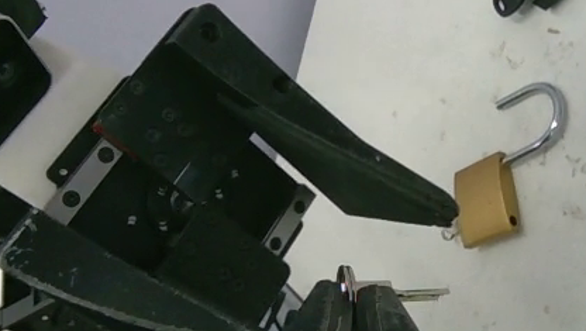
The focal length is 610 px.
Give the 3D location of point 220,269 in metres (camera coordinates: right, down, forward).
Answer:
(-0.028, 0.041, 0.244)

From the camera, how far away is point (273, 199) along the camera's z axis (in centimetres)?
27.1

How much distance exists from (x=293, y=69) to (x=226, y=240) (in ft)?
2.064

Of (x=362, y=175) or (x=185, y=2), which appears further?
(x=185, y=2)

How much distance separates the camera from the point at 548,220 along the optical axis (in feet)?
1.420

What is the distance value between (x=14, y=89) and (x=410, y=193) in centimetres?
13.9

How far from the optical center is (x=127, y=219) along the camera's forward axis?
237 mm

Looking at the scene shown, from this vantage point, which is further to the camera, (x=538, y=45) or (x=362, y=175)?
(x=538, y=45)

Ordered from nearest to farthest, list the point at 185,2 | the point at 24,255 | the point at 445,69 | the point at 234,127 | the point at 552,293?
the point at 24,255 < the point at 234,127 < the point at 552,293 < the point at 445,69 < the point at 185,2

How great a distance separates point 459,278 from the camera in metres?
0.503

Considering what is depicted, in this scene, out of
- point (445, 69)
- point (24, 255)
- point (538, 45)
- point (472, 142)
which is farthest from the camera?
point (445, 69)

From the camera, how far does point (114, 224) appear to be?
0.234 meters

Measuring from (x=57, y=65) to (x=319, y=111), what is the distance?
0.095 meters

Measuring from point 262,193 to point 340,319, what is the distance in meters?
0.149

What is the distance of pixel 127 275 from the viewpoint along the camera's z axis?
20.6cm

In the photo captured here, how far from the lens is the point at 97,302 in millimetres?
202

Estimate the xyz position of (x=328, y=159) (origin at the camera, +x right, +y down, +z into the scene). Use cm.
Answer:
(1.4, -0.2, 22.5)

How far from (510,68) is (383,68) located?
177 millimetres

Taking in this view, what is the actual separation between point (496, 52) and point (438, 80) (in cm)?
7.2

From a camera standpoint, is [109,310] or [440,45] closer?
[109,310]

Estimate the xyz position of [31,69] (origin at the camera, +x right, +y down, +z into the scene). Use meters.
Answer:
(-0.088, -0.032, 0.222)

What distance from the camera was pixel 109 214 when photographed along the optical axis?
9.18 inches

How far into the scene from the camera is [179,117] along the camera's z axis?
9.49 inches
